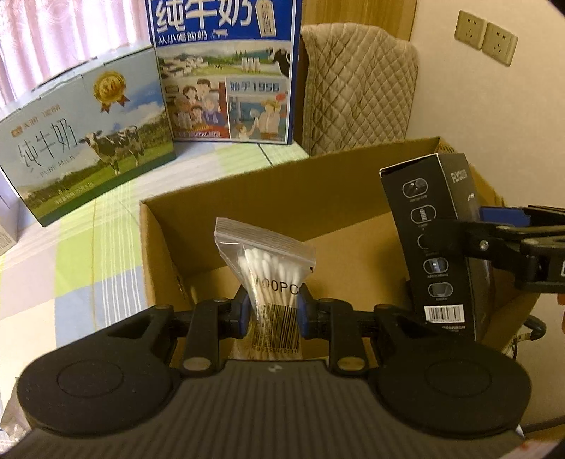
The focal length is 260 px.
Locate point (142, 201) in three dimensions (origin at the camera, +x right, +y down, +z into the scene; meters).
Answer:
(-0.102, -0.019, 0.184)

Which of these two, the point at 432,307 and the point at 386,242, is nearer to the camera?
the point at 432,307

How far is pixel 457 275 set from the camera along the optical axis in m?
0.122

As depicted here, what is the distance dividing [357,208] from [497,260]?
22.5cm

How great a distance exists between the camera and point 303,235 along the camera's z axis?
0.309 m

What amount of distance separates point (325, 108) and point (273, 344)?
52.6cm

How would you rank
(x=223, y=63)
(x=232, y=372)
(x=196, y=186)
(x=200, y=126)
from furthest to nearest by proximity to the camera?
1. (x=200, y=126)
2. (x=223, y=63)
3. (x=196, y=186)
4. (x=232, y=372)

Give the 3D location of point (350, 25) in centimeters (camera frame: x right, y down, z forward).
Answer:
(16.1, -43.2, 42.9)

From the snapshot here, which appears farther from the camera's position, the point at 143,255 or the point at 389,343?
the point at 143,255

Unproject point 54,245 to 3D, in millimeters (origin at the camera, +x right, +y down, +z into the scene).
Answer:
(-340, 29, 299)

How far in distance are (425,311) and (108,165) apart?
1.407 feet

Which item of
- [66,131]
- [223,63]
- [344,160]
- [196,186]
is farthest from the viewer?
[223,63]

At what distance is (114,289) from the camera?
270 mm

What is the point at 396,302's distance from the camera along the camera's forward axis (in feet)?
0.896

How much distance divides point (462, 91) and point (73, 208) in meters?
0.896

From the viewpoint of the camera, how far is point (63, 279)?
0.268 meters

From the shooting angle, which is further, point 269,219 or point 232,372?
point 269,219

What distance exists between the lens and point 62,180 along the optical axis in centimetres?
29.6

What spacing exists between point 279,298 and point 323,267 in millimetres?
177

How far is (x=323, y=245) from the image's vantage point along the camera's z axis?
31.9cm

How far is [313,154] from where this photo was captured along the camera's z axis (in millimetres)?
589

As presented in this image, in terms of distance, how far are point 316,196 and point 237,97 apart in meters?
0.232

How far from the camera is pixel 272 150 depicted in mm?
437
